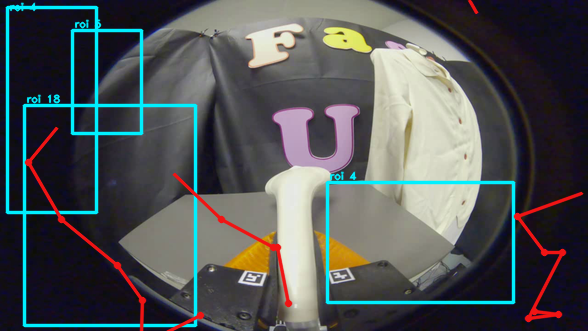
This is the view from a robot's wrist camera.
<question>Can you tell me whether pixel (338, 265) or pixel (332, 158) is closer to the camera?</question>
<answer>pixel (338, 265)</answer>
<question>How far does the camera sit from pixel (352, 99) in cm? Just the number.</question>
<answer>46.4</answer>
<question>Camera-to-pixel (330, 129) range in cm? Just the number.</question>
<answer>51.5</answer>
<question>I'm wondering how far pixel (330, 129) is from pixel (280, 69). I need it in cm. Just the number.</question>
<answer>33.4</answer>
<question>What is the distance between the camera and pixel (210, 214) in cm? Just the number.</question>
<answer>24.7</answer>
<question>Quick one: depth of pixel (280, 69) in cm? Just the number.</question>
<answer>44.2</answer>
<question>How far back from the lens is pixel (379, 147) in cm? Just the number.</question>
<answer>26.3</answer>
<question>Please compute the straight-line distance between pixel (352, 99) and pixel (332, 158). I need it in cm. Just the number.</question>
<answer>27.1</answer>
